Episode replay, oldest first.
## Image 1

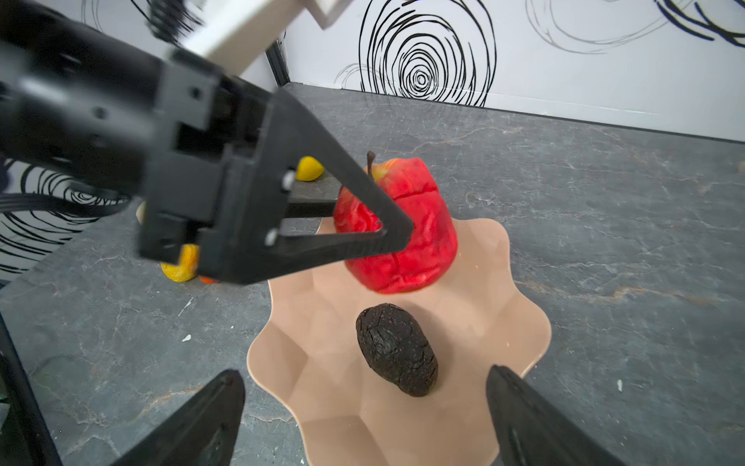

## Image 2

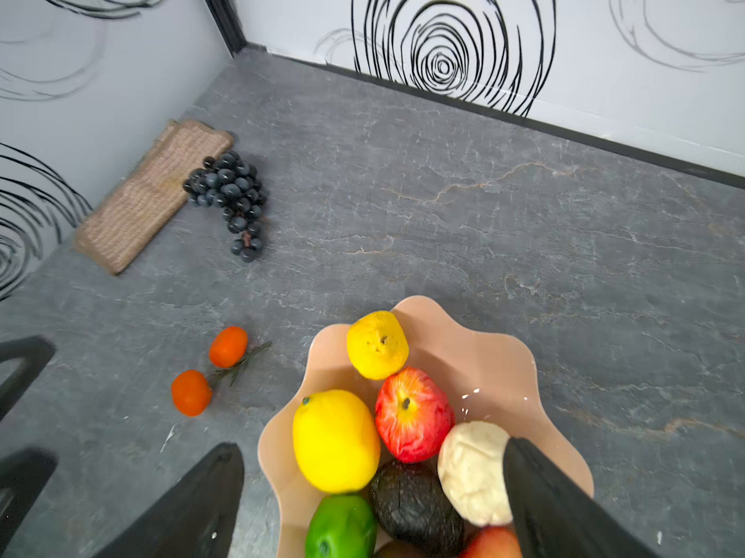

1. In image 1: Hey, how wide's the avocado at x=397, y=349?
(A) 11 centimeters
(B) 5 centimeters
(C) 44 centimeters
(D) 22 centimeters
B
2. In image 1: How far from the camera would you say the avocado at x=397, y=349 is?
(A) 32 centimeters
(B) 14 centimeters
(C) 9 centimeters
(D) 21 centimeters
D
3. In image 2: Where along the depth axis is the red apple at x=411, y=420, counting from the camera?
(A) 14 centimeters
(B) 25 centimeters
B
